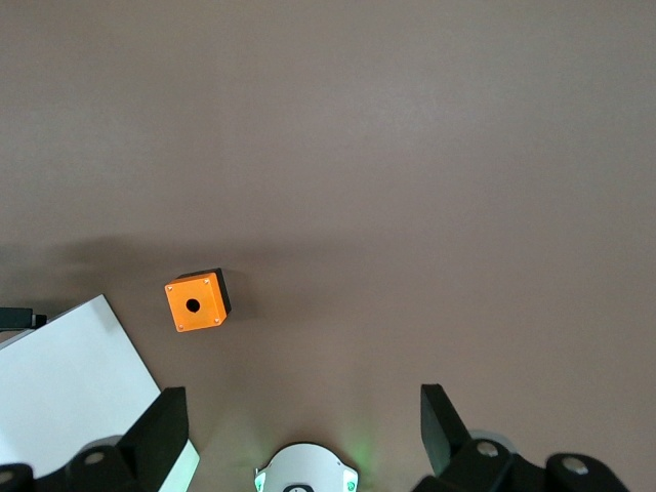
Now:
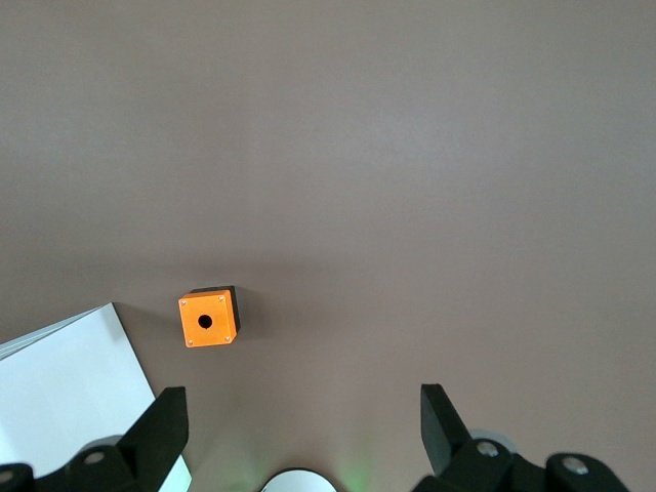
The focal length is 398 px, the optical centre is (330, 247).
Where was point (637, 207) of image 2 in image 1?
[631, 154]
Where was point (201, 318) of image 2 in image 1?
[189, 302]
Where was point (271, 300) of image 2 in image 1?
[259, 280]
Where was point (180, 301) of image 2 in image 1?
[167, 287]
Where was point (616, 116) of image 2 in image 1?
[604, 58]
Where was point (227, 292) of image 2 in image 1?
[212, 275]
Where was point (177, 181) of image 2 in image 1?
[153, 167]
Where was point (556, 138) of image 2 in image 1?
[540, 88]
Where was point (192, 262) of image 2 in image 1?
[177, 248]
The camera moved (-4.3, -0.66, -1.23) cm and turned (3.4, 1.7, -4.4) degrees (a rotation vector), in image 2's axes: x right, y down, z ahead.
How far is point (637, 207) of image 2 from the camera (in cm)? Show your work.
Same point in image 1: (631, 154)
Lens distortion: small
Corrected for the turn = (631, 154) rotated by (-3.4, -1.7, 4.4) degrees = (615, 202)
Shift in x = 615 − 637 = -22 px
Pixels from centre = 615 − 330 = 285 px
Depth = (focal length × move right − pixels from centre × move ahead) ÷ shift = (398 × (-4.3) − 285 × (-1.23)) ÷ (-22) = (-1711.4 − (-350.55)) ÷ (-22) = -1360.85 ÷ (-22) = 61.9 cm
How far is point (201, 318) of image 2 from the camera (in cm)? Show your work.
Same point in image 1: (189, 302)
Lens distortion: small
Corrected for the turn = (189, 302) rotated by (-3.4, -1.7, 4.4) degrees = (169, 315)
Shift in x = 169 − 201 = -32 px
Pixels from centre = 169 − 330 = -161 px
Depth = (focal length × move right − pixels from centre × move ahead) ÷ shift = (398 × (-4.3) − (-161) × (-1.23)) ÷ (-32) = (-1711.4 − 198.03) ÷ (-32) = -1909.43 ÷ (-32) = 59.7 cm
